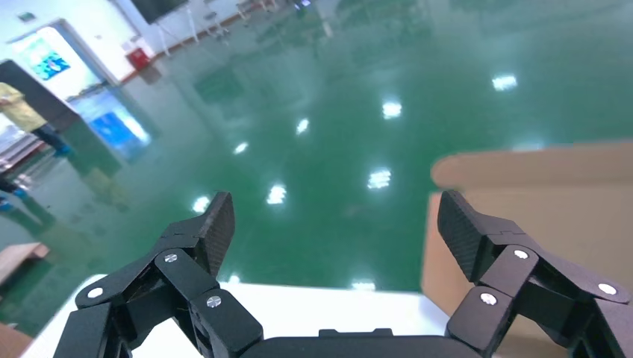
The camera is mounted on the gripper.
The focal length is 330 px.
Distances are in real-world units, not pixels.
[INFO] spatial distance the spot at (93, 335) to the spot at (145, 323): 23 millimetres
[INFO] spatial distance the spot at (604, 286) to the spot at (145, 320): 129 millimetres
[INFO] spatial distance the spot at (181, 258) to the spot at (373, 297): 418 millimetres
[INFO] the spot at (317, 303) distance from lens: 507 millimetres
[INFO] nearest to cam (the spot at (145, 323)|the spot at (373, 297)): the spot at (145, 323)
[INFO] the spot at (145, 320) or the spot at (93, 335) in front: the spot at (93, 335)
